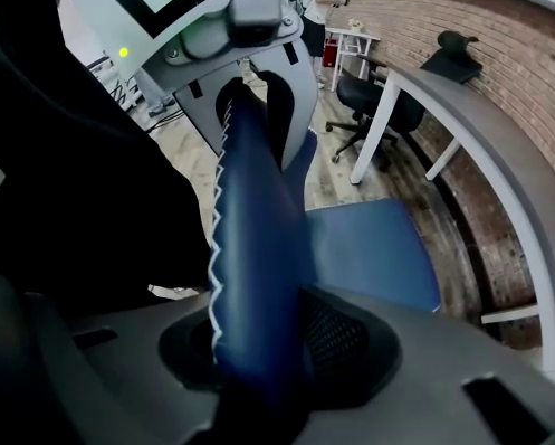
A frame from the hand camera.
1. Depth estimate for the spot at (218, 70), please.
Approx. 76 mm
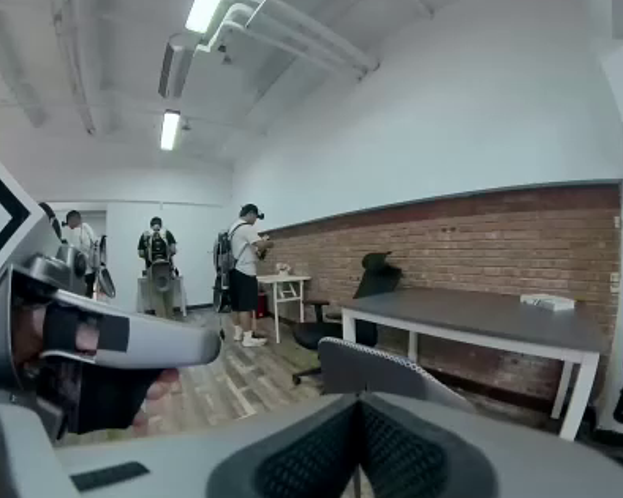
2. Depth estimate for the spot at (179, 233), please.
Approx. 4391 mm
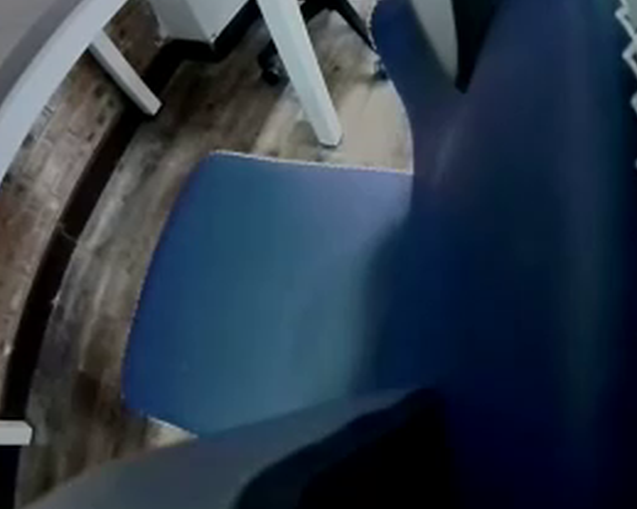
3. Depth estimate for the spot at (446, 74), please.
Approx. 129 mm
